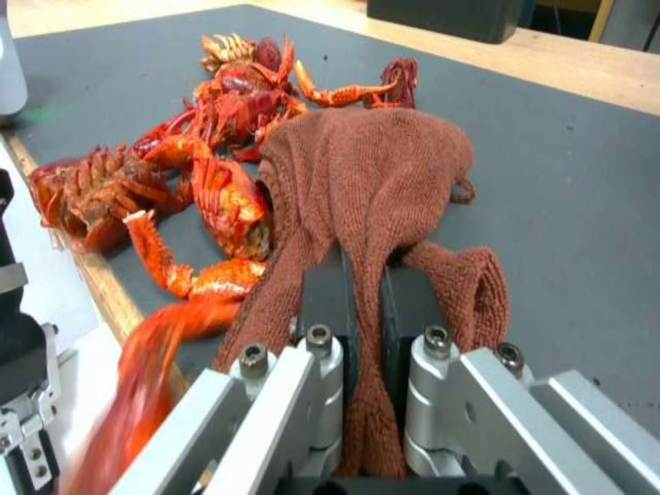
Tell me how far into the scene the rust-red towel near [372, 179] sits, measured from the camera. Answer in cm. It's about 14.1 cm away.
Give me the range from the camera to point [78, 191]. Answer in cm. Its depth is about 16.9 cm.
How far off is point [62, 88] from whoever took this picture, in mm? It's 308 mm away.
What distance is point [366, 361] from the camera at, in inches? That's 3.9 in.
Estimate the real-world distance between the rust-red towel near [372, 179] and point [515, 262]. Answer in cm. Around 8.7 cm.
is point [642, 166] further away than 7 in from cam Yep.
